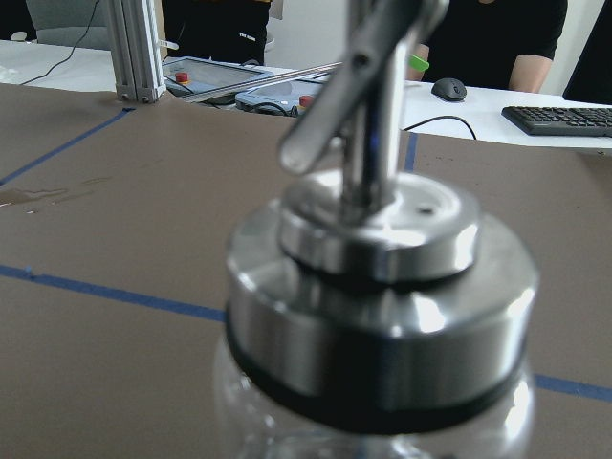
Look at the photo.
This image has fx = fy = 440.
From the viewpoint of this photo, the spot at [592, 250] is 0.387 metres away.
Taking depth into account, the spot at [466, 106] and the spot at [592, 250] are 0.743 metres apart.
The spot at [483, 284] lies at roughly 0.206 metres from the camera.
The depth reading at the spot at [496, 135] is 0.899 metres.
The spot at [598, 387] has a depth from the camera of 0.264 metres.
